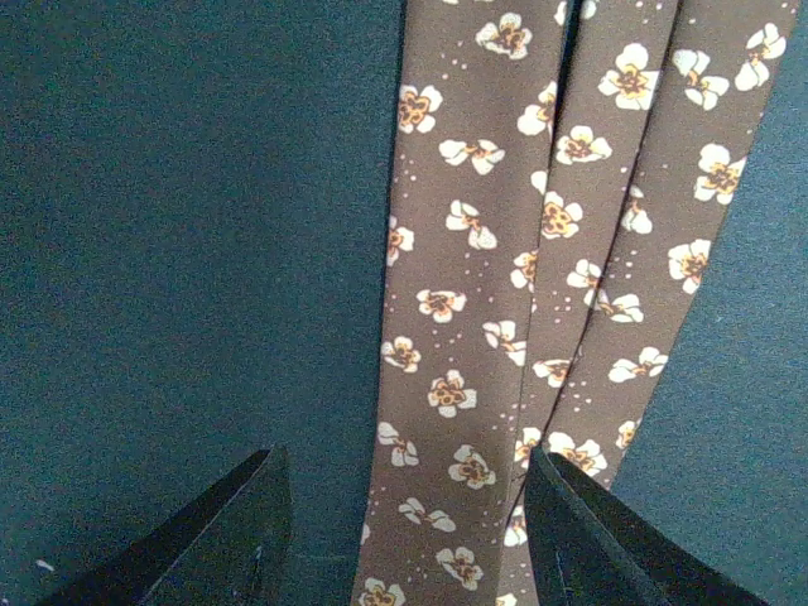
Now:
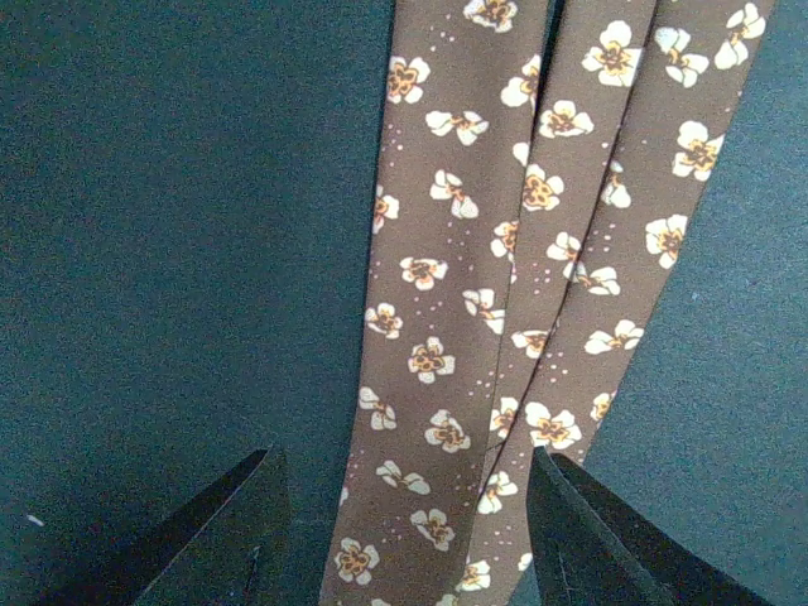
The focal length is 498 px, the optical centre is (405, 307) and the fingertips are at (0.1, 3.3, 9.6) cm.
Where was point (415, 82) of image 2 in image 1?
[427, 111]
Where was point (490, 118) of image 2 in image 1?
[506, 146]
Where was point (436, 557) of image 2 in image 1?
[464, 596]
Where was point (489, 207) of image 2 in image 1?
[507, 237]
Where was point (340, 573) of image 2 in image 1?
out of view
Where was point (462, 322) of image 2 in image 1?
[483, 355]
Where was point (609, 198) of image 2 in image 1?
[629, 224]
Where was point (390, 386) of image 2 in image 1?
[410, 421]
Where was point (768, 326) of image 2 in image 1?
[793, 347]
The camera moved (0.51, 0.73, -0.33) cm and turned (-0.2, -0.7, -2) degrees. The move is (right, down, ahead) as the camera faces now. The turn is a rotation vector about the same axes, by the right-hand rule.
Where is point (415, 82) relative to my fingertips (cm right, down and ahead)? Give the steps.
Same point in image 1: (427, 111)
Lens distortion: small
Without the rotation = (427, 111) rotated by (0.2, 0.7, 2) degrees = (440, 110)
Disparity in y = 110 − 82 = 28 px
Pixels from centre = 110 − 307 = -197 px
Depth = (focal length × move down − pixels from centre × move ahead) ÷ disparity = (498 × 0.73 − (-197) × (-0.33)) ÷ 28 = (363.54 − 65.01) ÷ 28 = 298.53 ÷ 28 = 10.7 cm
Right of the camera = (x − centre x) × depth ÷ focal length = (415 − 405) × 10.7 ÷ 498 = 0.2 cm
Down from the camera = (y − centre y) × depth ÷ focal length = (82 − 307) × 10.7 ÷ 498 = -4.8 cm
Offset = (right, down, depth) − fingertips = (0.2, -4.8, 10.7) − (0.1, 3.3, 9.6) = (0.1, -8.1, 1.1) cm
Between the fingers? no
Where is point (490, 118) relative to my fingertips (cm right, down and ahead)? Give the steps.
Same point in image 1: (506, 146)
Lens distortion: small
Without the rotation = (506, 146) rotated by (0.2, 0.7, 2) degrees = (518, 147)
Disparity in y = 147 − 118 = 29 px
Pixels from centre = 147 − 307 = -160 px
Depth = (focal length × move down − pixels from centre × move ahead) ÷ disparity = (498 × 0.73 − (-160) × (-0.33)) ÷ 29 = (363.54 − 52.8) ÷ 29 = 310.74 ÷ 29 = 10.7 cm
Right of the camera = (x − centre x) × depth ÷ focal length = (490 − 405) × 10.7 ÷ 498 = 1.8 cm
Down from the camera = (y − centre y) × depth ÷ focal length = (118 − 307) × 10.7 ÷ 498 = -4.1 cm
Offset = (right, down, depth) − fingertips = (1.8, -4.1, 10.7) − (0.1, 3.3, 9.6) = (1.7, -7.4, 1.1) cm
Between the fingers? no
